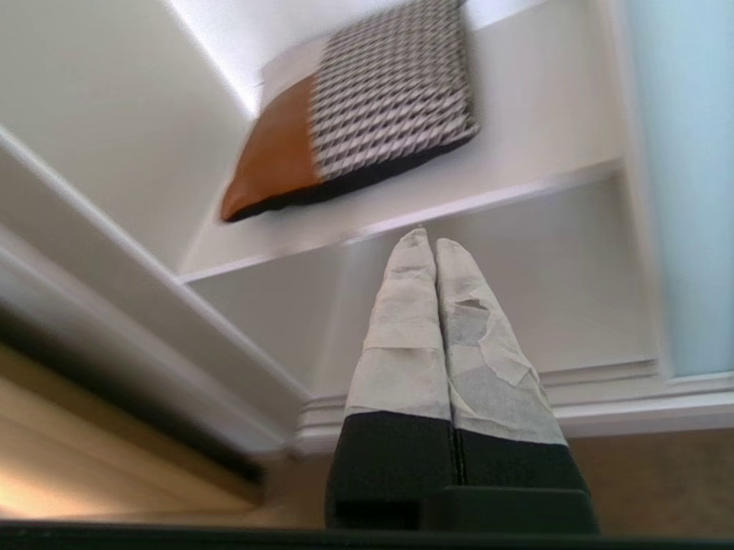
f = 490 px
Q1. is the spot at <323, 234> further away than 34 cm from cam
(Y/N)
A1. Y.

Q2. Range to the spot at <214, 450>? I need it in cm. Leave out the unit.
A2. 117.2

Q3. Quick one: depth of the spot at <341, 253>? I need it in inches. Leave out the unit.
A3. 53.8

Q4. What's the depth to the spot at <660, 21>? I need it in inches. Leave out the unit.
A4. 15.2

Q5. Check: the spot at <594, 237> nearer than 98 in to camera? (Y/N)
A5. Y.

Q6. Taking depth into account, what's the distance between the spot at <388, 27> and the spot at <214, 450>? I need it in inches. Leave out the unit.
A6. 38.7

